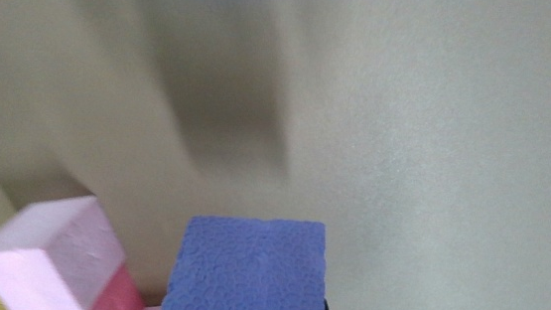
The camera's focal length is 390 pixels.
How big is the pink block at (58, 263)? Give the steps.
True size ~ 9.0 cm
Edges: (19, 212), (92, 306)
Size in the image = sqrt((92 - 19)**2 + (306 - 212)**2) = 119 px
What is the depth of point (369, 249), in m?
0.28
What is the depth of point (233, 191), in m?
0.27
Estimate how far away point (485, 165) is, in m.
0.24
